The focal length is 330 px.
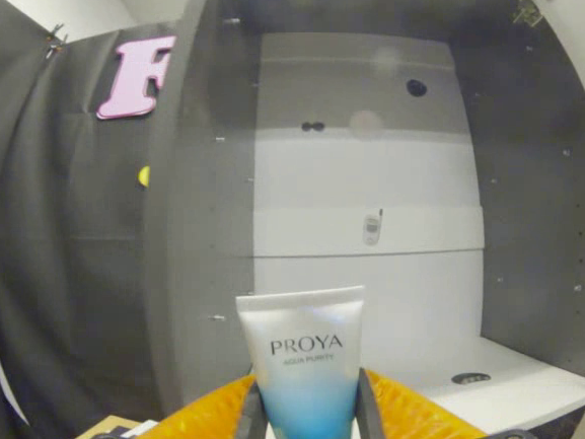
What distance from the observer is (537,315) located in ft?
1.042

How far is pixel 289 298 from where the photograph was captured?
0.111 metres

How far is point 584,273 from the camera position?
0.782 feet

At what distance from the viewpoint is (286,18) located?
0.505m

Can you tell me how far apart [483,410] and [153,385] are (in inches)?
28.83

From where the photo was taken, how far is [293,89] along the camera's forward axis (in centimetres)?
55.5

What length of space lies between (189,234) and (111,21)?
259.7 cm

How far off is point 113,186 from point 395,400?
2.717 ft

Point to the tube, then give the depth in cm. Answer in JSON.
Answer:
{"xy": [305, 378], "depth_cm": 10.8}

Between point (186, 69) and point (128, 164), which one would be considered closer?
point (186, 69)

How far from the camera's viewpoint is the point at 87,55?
2.738ft

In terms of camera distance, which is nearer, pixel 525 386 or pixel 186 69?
pixel 186 69

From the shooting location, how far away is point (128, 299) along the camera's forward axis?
2.226 feet

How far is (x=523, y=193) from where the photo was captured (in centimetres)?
36.7

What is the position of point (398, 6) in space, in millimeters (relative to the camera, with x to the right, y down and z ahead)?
(178, -423, 426)

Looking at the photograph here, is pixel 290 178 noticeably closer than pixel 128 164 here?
Yes

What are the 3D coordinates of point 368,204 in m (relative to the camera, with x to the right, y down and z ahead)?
(0.123, -0.028, 0.513)

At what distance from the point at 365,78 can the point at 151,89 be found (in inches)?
24.49
